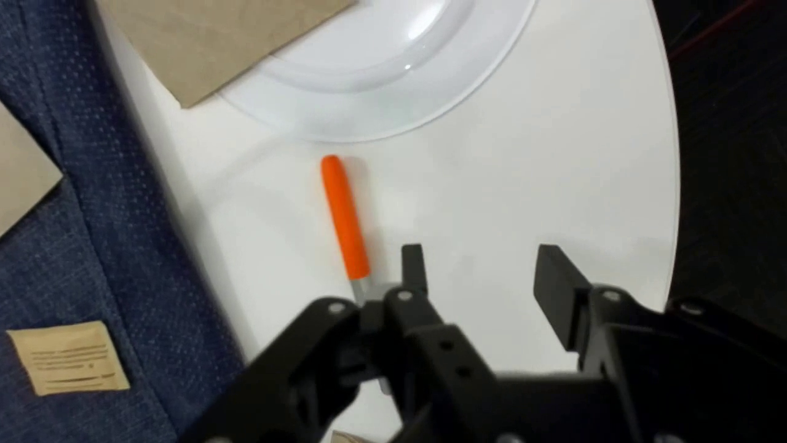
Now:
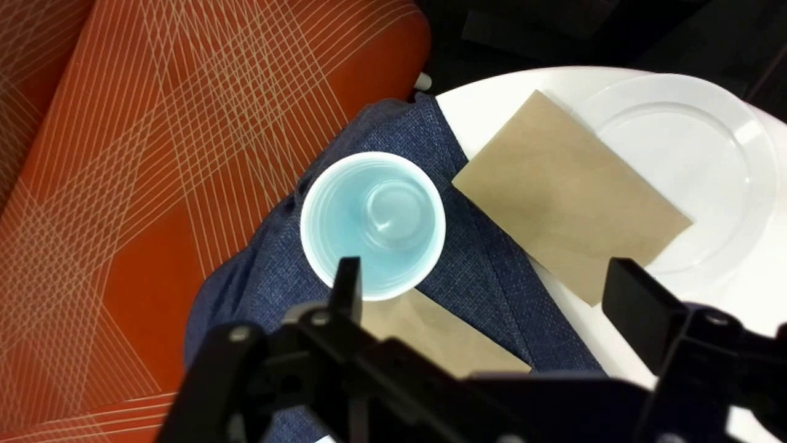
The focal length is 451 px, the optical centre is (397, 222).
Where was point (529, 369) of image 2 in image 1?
[59, 176]
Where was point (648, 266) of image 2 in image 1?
[287, 64]
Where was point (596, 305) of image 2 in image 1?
[194, 107]
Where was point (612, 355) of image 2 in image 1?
[202, 198]
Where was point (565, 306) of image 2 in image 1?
[141, 92]
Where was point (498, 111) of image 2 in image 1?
out of view
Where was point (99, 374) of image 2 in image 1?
out of view
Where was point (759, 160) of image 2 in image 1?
out of view
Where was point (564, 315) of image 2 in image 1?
[121, 100]
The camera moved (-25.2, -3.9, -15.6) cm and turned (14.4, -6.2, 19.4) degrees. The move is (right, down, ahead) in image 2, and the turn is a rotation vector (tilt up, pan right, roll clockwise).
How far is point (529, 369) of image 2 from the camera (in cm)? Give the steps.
Match in image 1: (59, 176)
Lens distortion: small
Without the rotation = (59, 176) rotated by (-14.4, 6.2, -19.4) degrees = (141, 391)
Parallax in x = 141 - 529 = -388 px
Pixels from centre = 141 - 397 = -256 px
Depth = (focal length * move right - pixels from centre * move ahead) / parallax = (451 * (-25.2) - (-256) * (-15.6)) / (-388) = (-11365.2 - 3993.6) / (-388) = -15358.8 / (-388) = 39.6 cm
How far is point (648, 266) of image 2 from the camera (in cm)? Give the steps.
Match in image 1: (287, 64)
Lens distortion: small
Without the rotation = (287, 64) rotated by (-14.4, 6.2, -19.4) degrees = (316, 217)
Parallax in x = 316 - 648 = -332 px
Pixels from centre = 316 - 397 = -81 px
Depth = (focal length * move right - pixels from centre * move ahead) / parallax = (451 * (-25.2) - (-81) * (-15.6)) / (-332) = (-11365.2 - 1263.6) / (-332) = -12628.8 / (-332) = 38.0 cm
